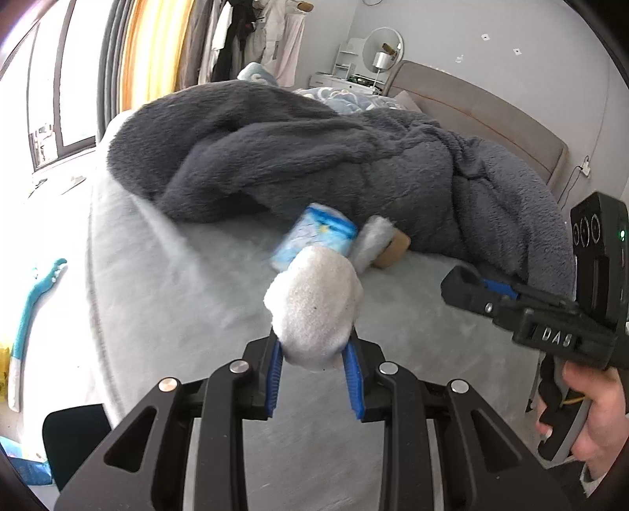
Range to point (397, 90)? 152.6cm
Could you estimate how far point (383, 195) is from the camera? 25.9cm
Give a pixel on a pale grey bed sheet, and its distance along the optical axis in centimetres. Answer none if you can't see it. (177, 299), 17.4cm
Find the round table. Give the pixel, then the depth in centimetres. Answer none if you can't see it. none
Is a white fluffy ball visible? True or false? true
